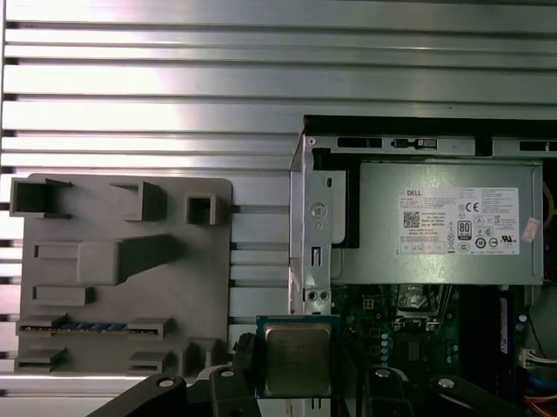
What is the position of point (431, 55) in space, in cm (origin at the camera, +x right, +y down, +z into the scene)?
(17.2, -17.7, 38.1)

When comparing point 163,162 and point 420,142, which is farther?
point 163,162

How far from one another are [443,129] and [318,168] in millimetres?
78

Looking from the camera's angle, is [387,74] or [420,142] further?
[387,74]

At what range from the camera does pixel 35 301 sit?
350 millimetres

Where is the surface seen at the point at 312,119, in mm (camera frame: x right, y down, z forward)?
(20, -55, 202)

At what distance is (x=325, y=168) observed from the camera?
20.4 centimetres

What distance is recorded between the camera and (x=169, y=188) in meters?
0.369

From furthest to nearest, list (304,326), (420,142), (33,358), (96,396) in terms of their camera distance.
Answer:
1. (96,396)
2. (33,358)
3. (420,142)
4. (304,326)

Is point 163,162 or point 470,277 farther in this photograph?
point 163,162

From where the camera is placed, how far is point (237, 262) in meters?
0.373

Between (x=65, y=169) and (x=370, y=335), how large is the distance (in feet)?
1.215

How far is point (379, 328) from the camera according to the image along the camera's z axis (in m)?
0.351

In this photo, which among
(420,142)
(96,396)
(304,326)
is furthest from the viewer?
(96,396)

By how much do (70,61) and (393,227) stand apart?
38.5 cm

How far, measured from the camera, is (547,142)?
20.9 centimetres

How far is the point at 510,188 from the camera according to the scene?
217 mm

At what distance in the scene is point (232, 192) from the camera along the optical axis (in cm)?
37.4

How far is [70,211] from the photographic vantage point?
36.5 centimetres

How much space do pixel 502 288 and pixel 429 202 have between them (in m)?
0.194

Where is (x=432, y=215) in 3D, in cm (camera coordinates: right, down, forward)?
(9.7, 0.2, 21.6)

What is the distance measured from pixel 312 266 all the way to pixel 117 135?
0.939 feet

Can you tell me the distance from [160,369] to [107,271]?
0.537 ft
